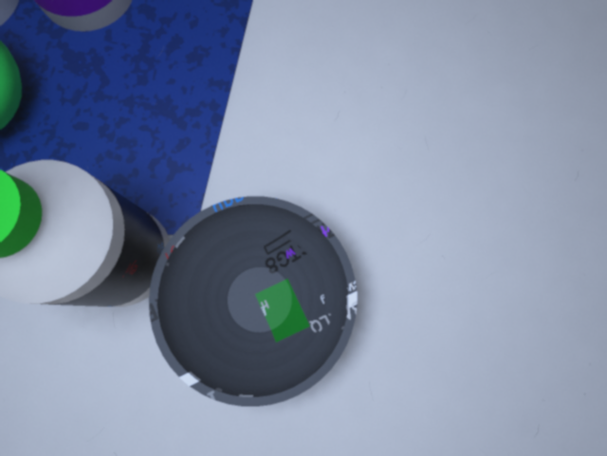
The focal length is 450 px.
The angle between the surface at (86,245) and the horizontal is 56°.
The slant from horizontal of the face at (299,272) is 41°.
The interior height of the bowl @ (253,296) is 4 cm.
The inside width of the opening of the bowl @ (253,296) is 10 cm.
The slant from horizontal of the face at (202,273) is 45°.
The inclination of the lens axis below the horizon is 79°.
